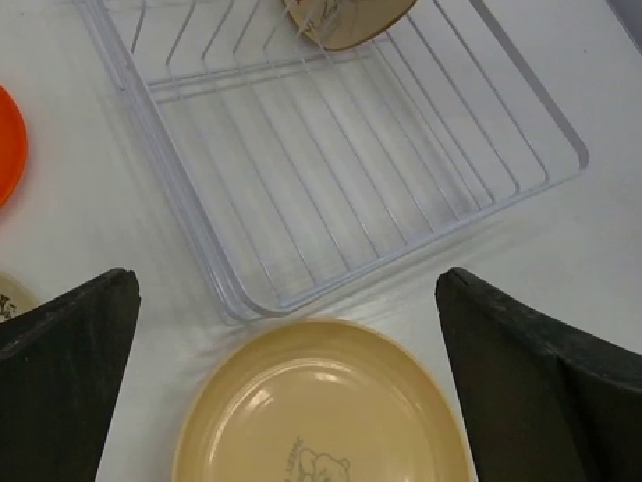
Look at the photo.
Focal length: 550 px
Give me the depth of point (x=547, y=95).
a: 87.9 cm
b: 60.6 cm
b
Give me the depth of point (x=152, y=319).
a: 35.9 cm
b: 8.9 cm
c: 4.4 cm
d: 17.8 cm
a
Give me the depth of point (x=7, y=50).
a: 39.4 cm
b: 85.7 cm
a
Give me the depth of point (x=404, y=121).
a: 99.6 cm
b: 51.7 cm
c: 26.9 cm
b
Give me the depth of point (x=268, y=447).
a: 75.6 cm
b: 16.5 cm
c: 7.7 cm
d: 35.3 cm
d
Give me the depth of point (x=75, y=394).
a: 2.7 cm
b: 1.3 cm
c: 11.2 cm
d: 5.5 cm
c
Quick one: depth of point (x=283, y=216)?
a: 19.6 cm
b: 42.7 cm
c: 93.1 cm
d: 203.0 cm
b
